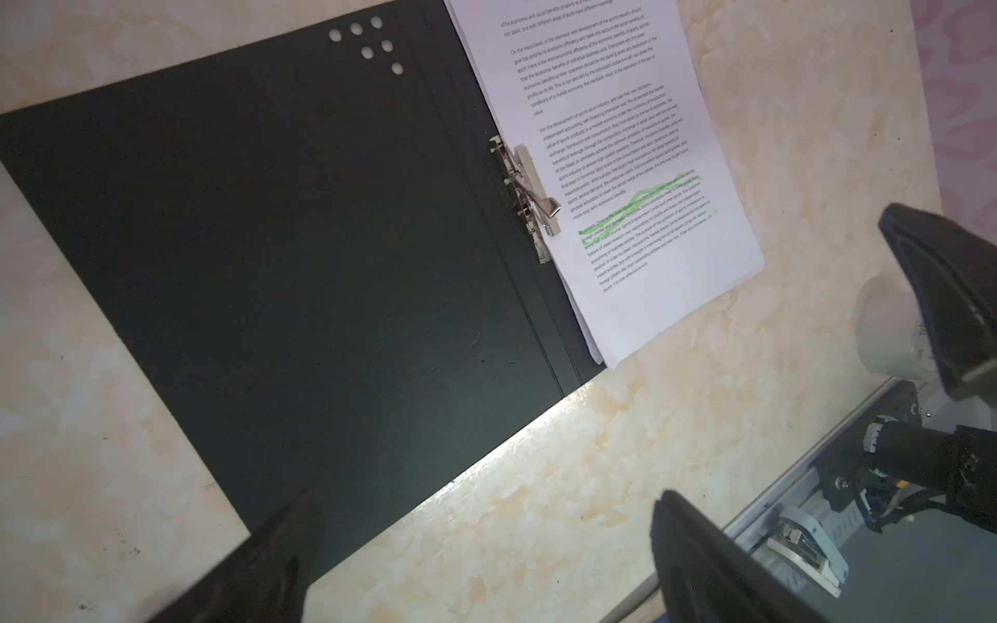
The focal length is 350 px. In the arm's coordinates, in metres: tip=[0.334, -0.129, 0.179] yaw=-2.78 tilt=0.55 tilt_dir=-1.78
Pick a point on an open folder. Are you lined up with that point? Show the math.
Open folder: pixel (270, 243)
Where the gripper would land: (409, 384)
Gap right in the picture ≈ -0.087 m
Gap up in the picture ≈ 0.092 m
Picture right, in the arm's axes = (cos(yaw), sin(yaw)) = (cos(-2.78), sin(-2.78)) = (-0.935, -0.354)
Picture up, in the arm's axes = (-sin(yaw), cos(yaw)) = (0.354, -0.935)
Move = gap right × picture right + gap up × picture up = -0.087 × (-0.935, -0.354) + 0.092 × (0.354, -0.935) = (0.114, -0.055) m
New position = tip + move = (0.334, -0.129) + (0.114, -0.055) = (0.448, -0.184) m
Distance to move = √(0.114² + (-0.055)²) = 0.127 m
Lined up (within 0.02 m)? 0.127 ≥ 0.02, so no
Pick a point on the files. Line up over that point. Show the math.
Files: pixel (621, 178)
Where the gripper would land: (409, 384)
Gap right in the picture ≈ 0.186 m
Gap up in the picture ≈ 0.158 m
Picture right, in the arm's axes = (cos(yaw), sin(yaw)) = (cos(-2.78), sin(-2.78)) = (-0.935, -0.354)
Picture up, in the arm's axes = (-sin(yaw), cos(yaw)) = (0.354, -0.935)
Move = gap right × picture right + gap up × picture up = 0.186 × (-0.935, -0.354) + 0.158 × (0.354, -0.935) = (-0.118, -0.214) m
New position = tip + move = (0.334, -0.129) + (-0.118, -0.214) = (0.216, -0.343) m
Distance to move = √((-0.118)² + (-0.214)²) = 0.244 m
Lined up before the move (within 0.02 m)? 0.244 ≥ 0.02, so no
